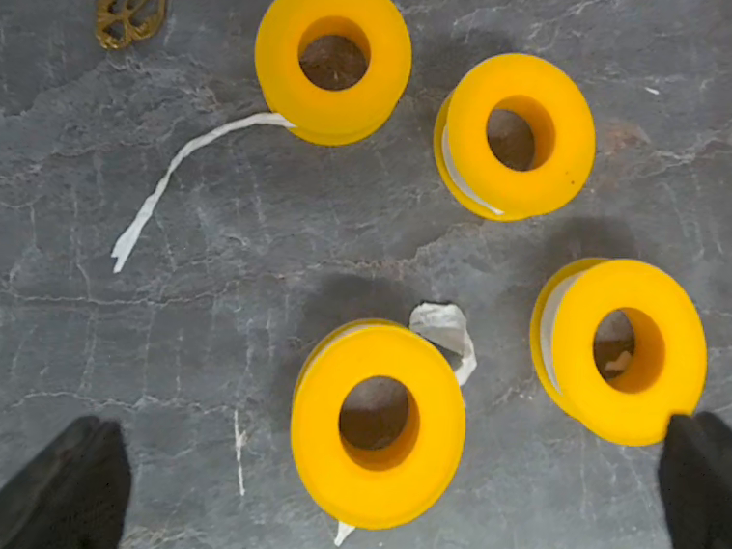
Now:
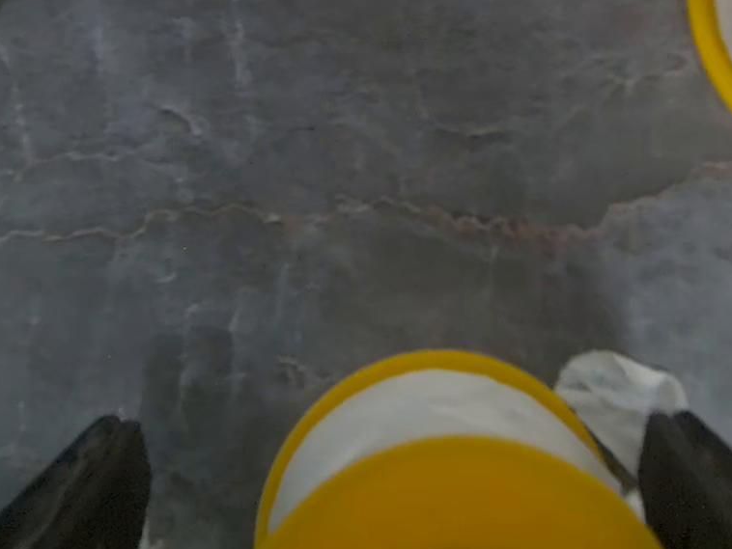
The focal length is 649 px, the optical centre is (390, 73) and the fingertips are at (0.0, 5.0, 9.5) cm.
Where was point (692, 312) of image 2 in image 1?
[457, 287]
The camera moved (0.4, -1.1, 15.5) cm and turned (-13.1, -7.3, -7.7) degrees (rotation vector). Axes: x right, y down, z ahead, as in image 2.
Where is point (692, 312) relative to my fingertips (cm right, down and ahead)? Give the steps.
In image 1: (457, 287)
Lens distortion: small
Without the rotation = (457, 287) rotated by (13.1, 7.3, 7.7) degrees = (518, 146)
Parallax in x = 518 - 692 = -174 px
Pixels from centre = 518 - 390 = 128 px
Depth = (focal length * move right - pixels from centre * move ahead) / parallax = (649 * 0.4 - 128 * 15.5) / (-174) = (259.6 - 1984) / (-174) = -1724.4 / (-174) = 9.9 cm
Right of the camera ≈ 4.6 cm
Down from the camera ≈ 3.4 cm
Offset = (right, down, depth) - fingertips = (4.6, 3.4, 9.9) - (0.0, 5.0, 9.5) = (4.6, -1.6, 0.4) cm
Between the fingers? maybe
